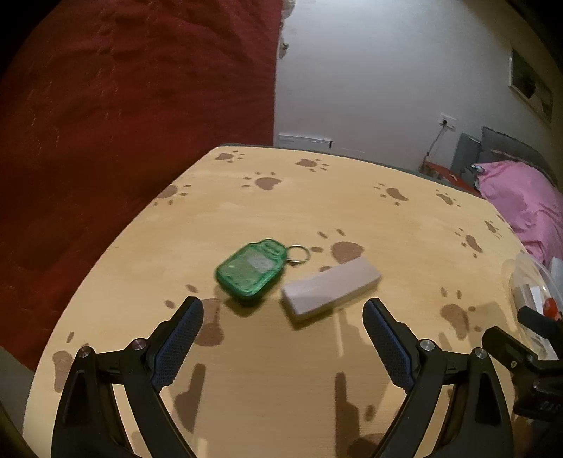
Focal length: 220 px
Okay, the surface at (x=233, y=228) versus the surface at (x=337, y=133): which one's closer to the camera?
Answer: the surface at (x=233, y=228)
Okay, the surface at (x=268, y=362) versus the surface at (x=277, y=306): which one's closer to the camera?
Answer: the surface at (x=268, y=362)
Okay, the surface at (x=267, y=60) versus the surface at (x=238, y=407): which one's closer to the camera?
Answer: the surface at (x=238, y=407)
